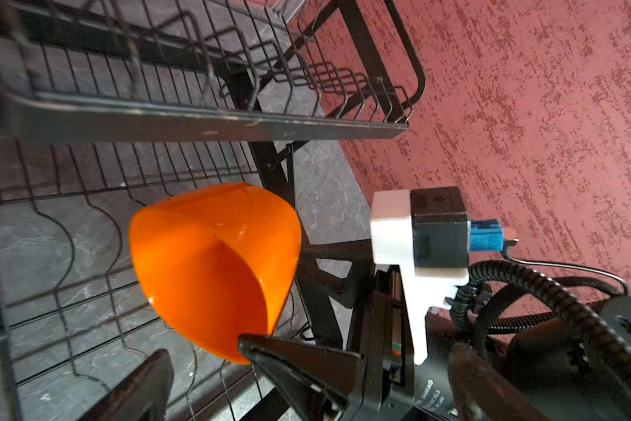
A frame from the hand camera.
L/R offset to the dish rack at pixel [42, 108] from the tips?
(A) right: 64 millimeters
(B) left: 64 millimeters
B
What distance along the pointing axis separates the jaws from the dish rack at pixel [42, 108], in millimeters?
9 millimeters
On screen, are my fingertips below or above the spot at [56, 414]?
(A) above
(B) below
A
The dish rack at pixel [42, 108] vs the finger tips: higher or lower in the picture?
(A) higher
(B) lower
A
